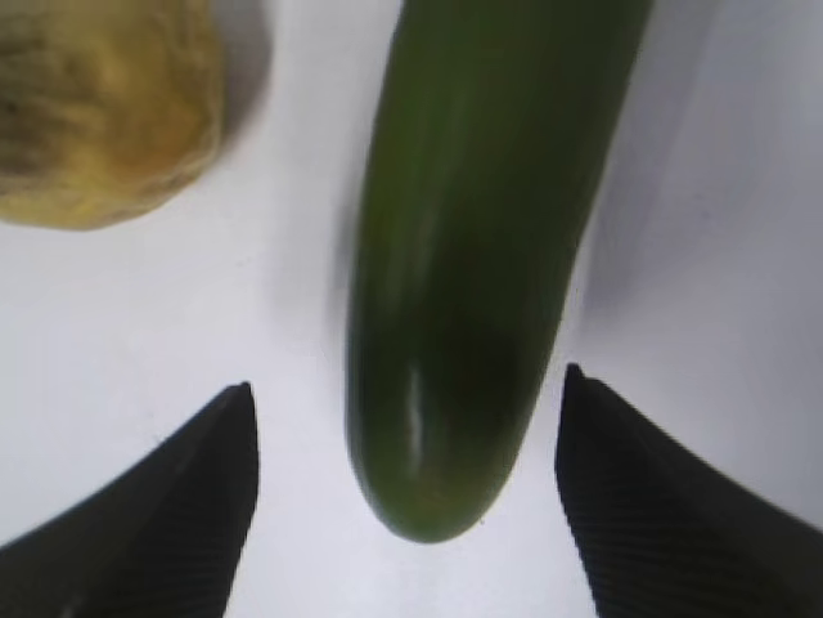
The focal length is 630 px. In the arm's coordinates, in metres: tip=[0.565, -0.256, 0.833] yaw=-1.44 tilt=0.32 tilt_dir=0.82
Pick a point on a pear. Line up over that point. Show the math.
Pear: pixel (97, 108)
Where the gripper would land: (409, 416)
Gap right in the picture ≈ -0.054 m
Gap up in the picture ≈ 0.058 m
Picture right, in the arm's axes = (cos(yaw), sin(yaw)) = (cos(-1.44), sin(-1.44)) = (0.130, -0.991)
Picture up, in the arm's axes = (-sin(yaw), cos(yaw)) = (0.991, 0.130)
Move = gap right × picture right + gap up × picture up = -0.054 × (0.130, -0.991) + 0.058 × (0.991, 0.130) = (0.050, 0.061) m
Target = tip + move = (0.565, -0.256) + (0.050, 0.061) = (0.615, -0.195) m
Length of the move = √(0.050² + 0.061²) = 0.079 m
Lined up already (within 0.02 m)? 0.079 ≥ 0.02, so no
